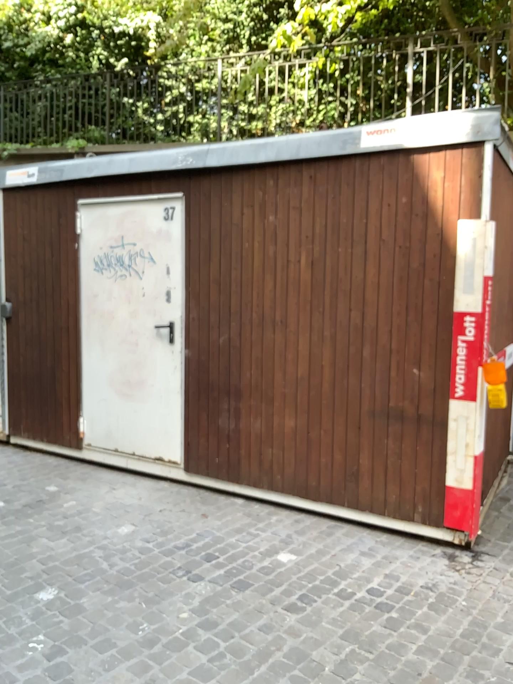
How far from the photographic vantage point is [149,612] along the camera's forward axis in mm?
2646

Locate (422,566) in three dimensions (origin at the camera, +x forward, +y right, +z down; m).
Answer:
(3.11, 0.89, 1.23)

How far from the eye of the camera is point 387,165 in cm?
339

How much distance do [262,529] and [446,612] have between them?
1.24m

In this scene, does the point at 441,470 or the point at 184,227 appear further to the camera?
the point at 184,227

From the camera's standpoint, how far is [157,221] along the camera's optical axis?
4.26 m

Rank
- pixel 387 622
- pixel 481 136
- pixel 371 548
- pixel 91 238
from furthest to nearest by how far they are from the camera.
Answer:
pixel 91 238 → pixel 371 548 → pixel 481 136 → pixel 387 622

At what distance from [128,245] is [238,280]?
104cm

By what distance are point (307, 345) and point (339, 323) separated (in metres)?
0.27

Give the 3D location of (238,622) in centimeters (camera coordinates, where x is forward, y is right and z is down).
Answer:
(258, -9, 127)

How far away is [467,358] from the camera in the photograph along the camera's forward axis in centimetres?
318

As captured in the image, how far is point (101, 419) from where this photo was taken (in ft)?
15.4

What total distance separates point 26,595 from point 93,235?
2.81 meters

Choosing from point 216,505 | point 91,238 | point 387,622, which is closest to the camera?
point 387,622

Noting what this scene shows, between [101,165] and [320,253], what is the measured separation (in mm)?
1933

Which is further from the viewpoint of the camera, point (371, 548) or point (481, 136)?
point (371, 548)

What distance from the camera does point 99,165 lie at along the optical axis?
14.5ft

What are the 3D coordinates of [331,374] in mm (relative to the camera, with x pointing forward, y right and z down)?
(3660, 471, 218)

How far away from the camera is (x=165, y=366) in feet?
14.2

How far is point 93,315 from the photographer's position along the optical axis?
4684 millimetres

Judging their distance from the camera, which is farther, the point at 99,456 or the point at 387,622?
the point at 99,456

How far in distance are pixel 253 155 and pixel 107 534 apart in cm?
254

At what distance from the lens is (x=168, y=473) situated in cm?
439
